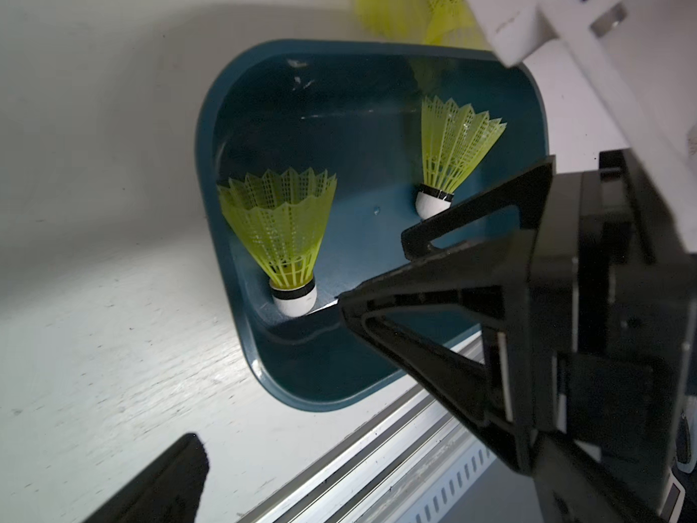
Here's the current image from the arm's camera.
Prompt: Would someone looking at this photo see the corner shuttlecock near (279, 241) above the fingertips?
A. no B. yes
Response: B. yes

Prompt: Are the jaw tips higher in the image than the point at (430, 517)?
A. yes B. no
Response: A. yes

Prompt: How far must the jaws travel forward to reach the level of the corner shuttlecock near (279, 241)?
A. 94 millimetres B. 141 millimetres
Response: A. 94 millimetres

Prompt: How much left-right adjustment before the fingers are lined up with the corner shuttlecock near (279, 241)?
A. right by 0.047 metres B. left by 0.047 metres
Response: B. left by 0.047 metres

